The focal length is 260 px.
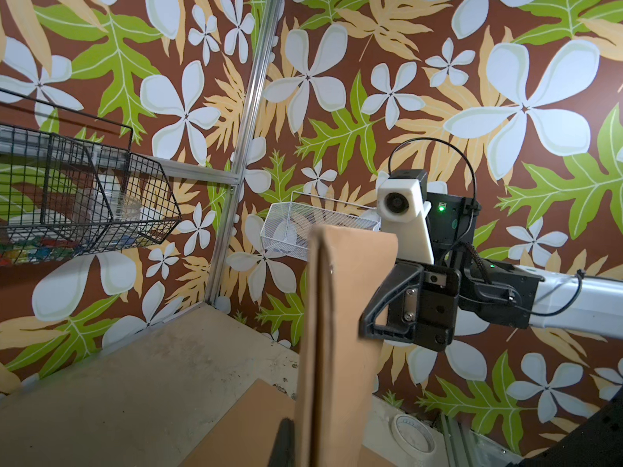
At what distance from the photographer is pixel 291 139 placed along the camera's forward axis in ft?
2.38

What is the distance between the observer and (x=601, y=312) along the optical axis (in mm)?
306

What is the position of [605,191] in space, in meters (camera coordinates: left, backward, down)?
(-0.557, -0.525, -0.075)

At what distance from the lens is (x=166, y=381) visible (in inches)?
19.40

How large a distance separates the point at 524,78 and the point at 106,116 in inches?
30.86

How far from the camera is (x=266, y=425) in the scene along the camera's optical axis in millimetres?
480

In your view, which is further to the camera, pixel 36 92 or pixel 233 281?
pixel 233 281

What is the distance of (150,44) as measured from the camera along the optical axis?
44.1cm

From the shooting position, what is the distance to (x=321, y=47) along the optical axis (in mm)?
675

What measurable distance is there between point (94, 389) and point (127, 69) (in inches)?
20.19

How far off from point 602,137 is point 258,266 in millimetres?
808

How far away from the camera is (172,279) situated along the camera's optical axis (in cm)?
67.2

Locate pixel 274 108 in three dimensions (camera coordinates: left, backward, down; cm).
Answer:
(10.7, -73.7, -33.2)

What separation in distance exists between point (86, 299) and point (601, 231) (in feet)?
3.26

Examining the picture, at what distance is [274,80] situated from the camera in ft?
2.39

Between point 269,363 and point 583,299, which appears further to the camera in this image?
point 269,363

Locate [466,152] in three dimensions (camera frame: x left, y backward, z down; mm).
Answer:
(-337, -589, -166)

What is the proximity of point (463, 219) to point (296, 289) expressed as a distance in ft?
1.73

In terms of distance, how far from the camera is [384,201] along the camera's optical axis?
244mm

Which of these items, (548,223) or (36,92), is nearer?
(36,92)

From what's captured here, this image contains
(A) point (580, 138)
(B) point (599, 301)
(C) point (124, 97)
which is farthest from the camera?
(A) point (580, 138)

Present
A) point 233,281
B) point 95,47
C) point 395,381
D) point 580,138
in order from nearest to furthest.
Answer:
point 95,47, point 580,138, point 395,381, point 233,281

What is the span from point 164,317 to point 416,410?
0.69 metres
